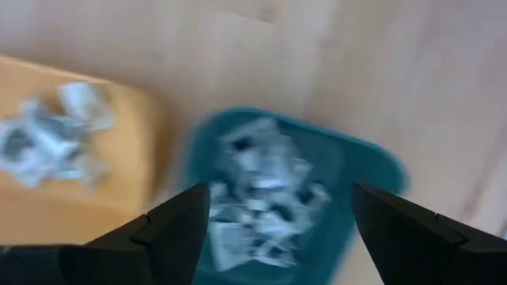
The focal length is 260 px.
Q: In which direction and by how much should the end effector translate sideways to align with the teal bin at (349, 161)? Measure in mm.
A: right: 72 millimetres
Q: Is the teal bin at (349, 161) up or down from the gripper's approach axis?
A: down
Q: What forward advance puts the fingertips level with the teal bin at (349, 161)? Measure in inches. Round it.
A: 4 inches
